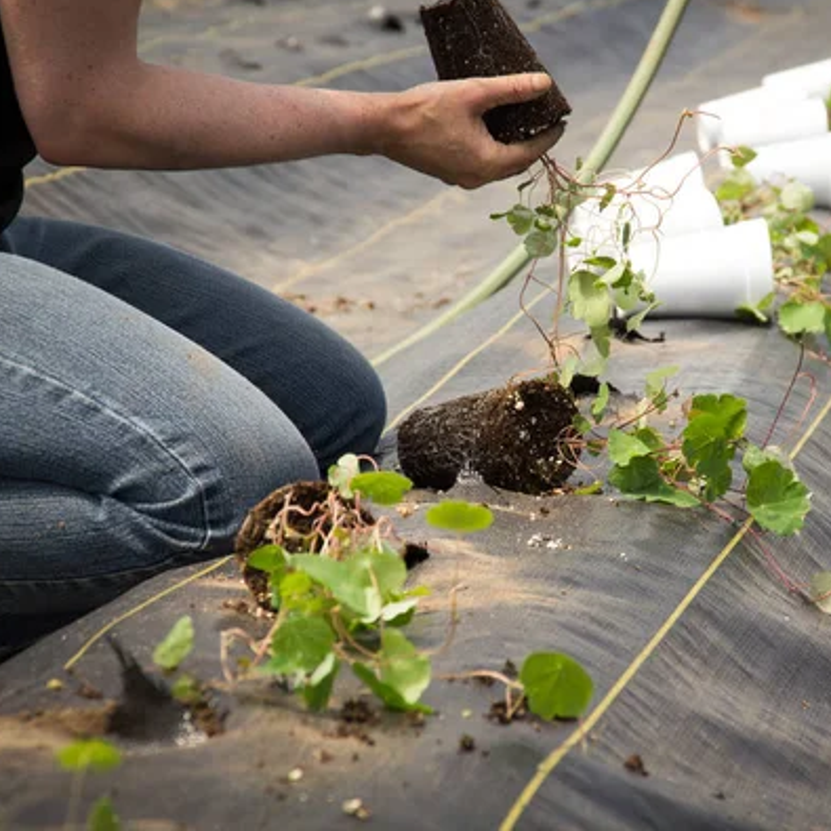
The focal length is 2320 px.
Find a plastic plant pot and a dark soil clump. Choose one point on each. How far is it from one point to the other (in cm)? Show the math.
Plastic plant pot: pixel (646, 209), depth ≈ 208.7 cm
Dark soil clump: pixel (493, 438), depth ≈ 166.7 cm
Gap in the image plane ≈ 24.0 cm
Depth gap = 208.7 − 166.7 = 42.0 cm
Total distance = √(gap in the image plane² + depth gap²) = √(24.0² + 42.0²) = 48.4 cm
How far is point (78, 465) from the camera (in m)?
1.491
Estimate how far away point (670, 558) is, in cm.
159.7
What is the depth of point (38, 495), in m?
1.499
